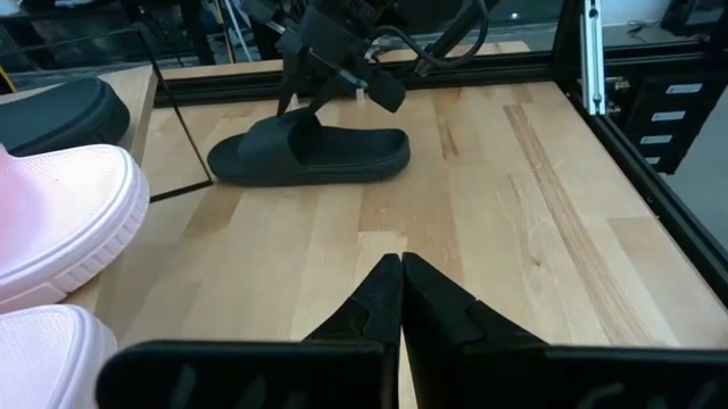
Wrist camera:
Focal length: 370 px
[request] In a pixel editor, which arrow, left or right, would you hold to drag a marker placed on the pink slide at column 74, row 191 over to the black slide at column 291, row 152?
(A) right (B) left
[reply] A
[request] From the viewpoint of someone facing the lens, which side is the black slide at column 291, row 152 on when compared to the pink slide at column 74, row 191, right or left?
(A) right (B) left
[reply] B
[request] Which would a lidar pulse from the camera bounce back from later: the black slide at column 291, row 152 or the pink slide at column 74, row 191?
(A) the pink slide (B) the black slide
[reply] B
